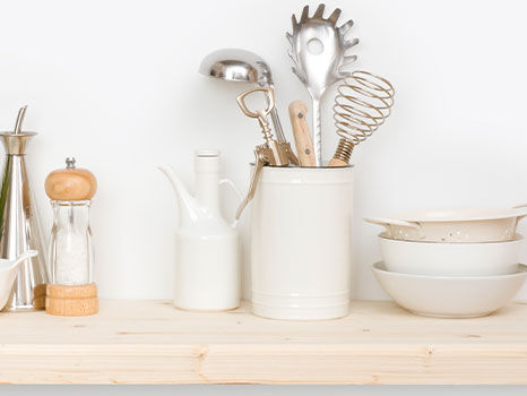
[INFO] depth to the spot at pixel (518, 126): 1843 millimeters
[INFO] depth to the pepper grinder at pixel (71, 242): 1781 millimeters
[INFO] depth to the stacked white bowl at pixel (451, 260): 1727 millimeters
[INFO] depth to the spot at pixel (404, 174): 1849 millimeters
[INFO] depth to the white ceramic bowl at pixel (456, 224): 1732 millimeters
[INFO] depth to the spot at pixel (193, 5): 1844 millimeters
